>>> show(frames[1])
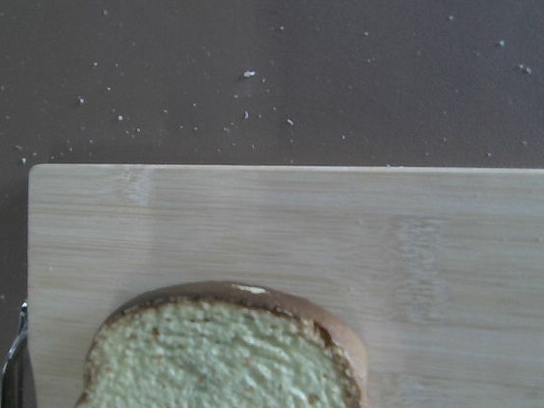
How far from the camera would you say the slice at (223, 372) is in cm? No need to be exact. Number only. 16
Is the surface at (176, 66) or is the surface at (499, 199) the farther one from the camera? surface at (176, 66)
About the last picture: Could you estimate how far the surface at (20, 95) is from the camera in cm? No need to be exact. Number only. 21
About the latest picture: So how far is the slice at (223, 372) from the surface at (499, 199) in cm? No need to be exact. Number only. 11
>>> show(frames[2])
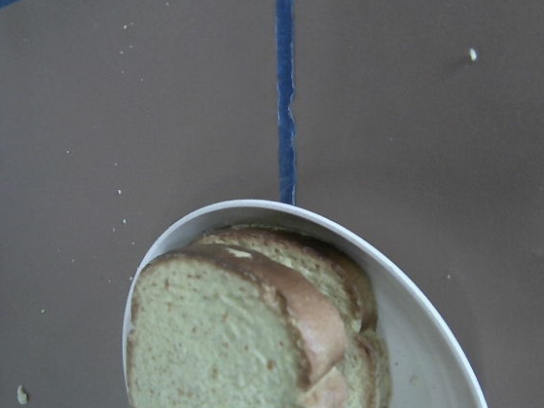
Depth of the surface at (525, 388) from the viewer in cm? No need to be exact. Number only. 17
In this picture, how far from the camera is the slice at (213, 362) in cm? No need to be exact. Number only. 15
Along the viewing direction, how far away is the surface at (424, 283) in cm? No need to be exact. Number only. 19
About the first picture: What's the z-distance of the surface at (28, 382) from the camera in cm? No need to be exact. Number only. 21
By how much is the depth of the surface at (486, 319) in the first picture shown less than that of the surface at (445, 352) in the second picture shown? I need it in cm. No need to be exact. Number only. 3
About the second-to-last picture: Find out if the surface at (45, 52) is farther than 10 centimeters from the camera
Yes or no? yes
